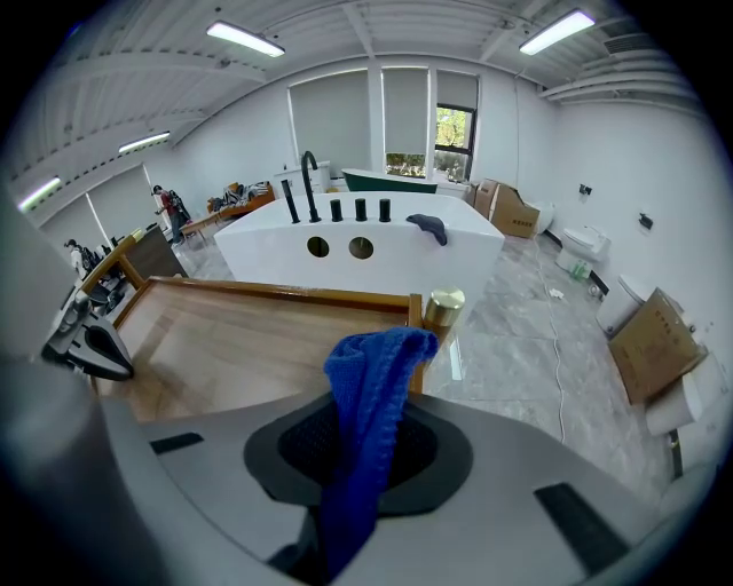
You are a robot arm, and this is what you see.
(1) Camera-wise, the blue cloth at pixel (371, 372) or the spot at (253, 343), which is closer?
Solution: the blue cloth at pixel (371, 372)
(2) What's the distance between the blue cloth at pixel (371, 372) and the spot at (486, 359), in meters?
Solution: 0.991 m
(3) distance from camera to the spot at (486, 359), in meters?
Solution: 0.779 m
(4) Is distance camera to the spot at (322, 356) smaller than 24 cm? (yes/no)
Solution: yes
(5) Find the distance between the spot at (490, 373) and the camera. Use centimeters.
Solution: 72.4 cm
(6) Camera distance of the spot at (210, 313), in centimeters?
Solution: 19.2 cm
